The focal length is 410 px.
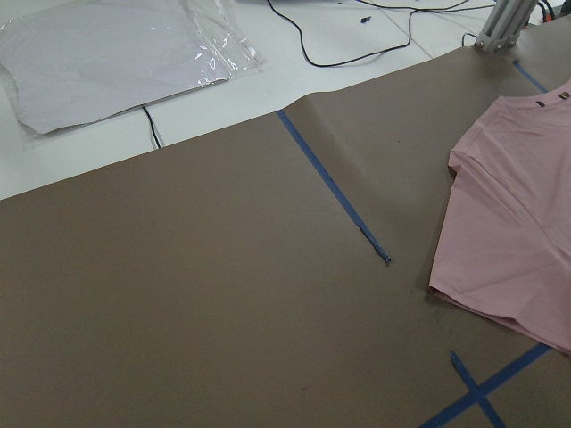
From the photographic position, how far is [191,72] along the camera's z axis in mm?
683

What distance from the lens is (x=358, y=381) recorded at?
0.361 metres

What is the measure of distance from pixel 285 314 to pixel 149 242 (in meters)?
0.148

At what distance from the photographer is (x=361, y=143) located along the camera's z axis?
0.514m

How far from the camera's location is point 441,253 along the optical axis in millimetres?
442

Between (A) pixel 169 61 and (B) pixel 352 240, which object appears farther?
(A) pixel 169 61

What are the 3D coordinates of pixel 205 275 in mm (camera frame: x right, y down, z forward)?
(-76, 57, 394)

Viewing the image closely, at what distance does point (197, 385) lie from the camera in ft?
1.122

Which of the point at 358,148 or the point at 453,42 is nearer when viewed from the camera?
the point at 358,148

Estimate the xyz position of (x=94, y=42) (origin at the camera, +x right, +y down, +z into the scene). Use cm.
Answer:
(-31.5, -28.7, 68.1)

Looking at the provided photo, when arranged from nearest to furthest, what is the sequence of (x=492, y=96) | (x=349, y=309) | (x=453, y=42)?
(x=349, y=309) → (x=492, y=96) → (x=453, y=42)

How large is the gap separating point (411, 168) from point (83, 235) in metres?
0.371

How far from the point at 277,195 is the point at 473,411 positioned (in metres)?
0.276

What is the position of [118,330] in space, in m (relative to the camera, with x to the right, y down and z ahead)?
(-0.144, 0.098, 0.357)

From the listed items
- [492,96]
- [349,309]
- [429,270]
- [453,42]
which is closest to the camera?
[349,309]

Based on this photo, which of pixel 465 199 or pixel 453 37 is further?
pixel 453 37

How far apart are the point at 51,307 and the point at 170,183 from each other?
0.537ft

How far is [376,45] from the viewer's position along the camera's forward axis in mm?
803

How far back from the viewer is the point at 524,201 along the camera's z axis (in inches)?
19.68

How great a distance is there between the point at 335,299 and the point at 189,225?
163mm

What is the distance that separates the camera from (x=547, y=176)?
52.8 cm

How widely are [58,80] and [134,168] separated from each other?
0.992ft

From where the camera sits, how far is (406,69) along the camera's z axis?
23.77 inches
